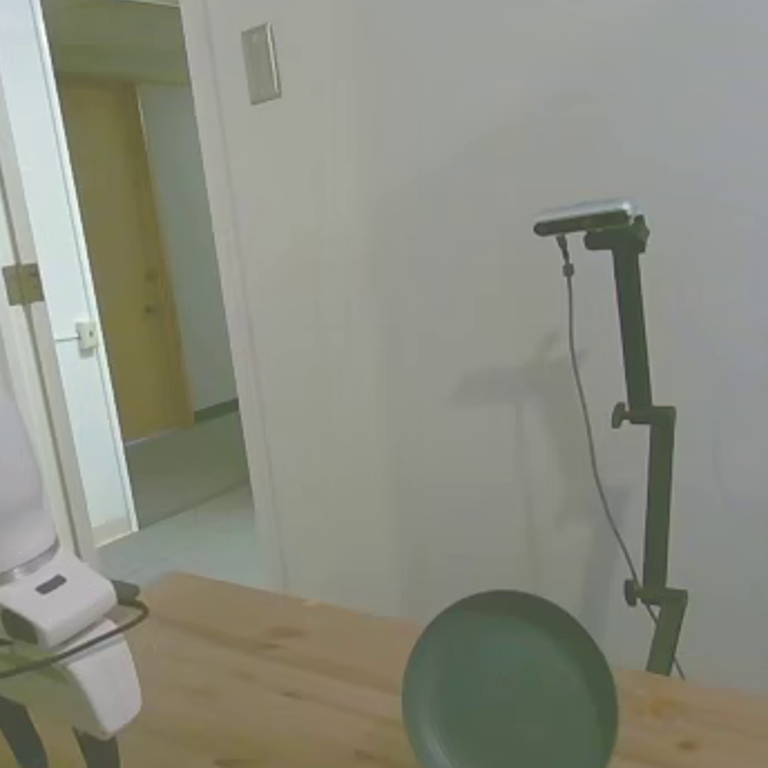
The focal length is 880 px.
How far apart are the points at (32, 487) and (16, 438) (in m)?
0.036
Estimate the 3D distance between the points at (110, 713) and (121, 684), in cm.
2.0
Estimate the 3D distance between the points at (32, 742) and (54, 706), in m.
0.117
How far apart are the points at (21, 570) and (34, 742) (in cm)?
20.1
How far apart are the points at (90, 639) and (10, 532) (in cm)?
9.0
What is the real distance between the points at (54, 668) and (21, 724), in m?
0.131
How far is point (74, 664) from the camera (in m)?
0.579
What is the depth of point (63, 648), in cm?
58.3
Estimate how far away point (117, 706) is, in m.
0.600
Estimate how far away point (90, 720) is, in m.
0.598
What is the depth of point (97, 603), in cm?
59.6
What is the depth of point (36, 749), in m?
0.723
